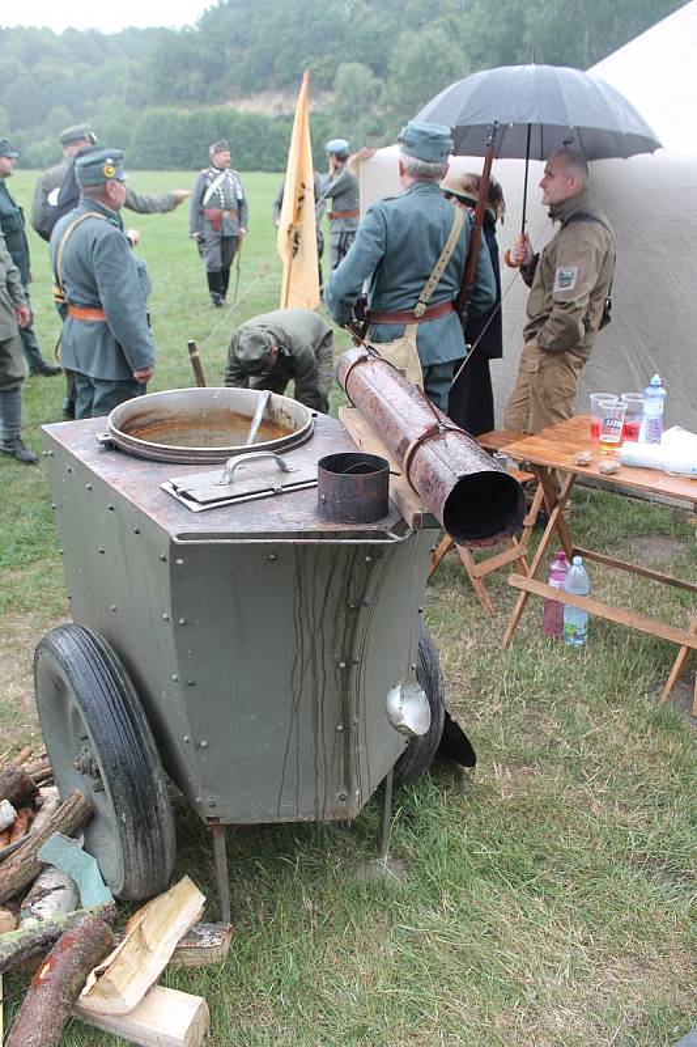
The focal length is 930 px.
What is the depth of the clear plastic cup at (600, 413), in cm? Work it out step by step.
Edge pixels: (614, 394), (591, 438)
Actual span ≈ 21.1 cm
Apparent span = sqrt((614 - 591)^2 + (438 - 394)^2) = 50 px
Depth = focal length * actual span / apparent span = 930 * 21.1 / 50 = 392.5 cm
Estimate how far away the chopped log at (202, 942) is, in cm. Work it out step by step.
Edge pixels: (177, 946), (230, 946)
Actual span ≈ 14.0 cm
Apparent span = 230 - 177 = 53 px
Depth = focal length * actual span / apparent span = 930 * 14.0 / 53 = 245.7 cm
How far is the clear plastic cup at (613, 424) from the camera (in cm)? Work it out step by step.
Edge pixels: (614, 397), (610, 450)
Actual span ≈ 21.6 cm
Apparent span = sqrt((614 - 610)^2 + (450 - 397)^2) = 53 px
Depth = focal length * actual span / apparent span = 930 * 21.6 / 53 = 379.0 cm
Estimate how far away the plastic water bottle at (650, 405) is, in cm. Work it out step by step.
Edge pixels: (657, 374), (649, 444)
Actual span ≈ 28.9 cm
Apparent span = sqrt((657 - 649)^2 + (444 - 374)^2) = 70 px
Depth = focal length * actual span / apparent span = 930 * 28.9 / 70 = 384.0 cm
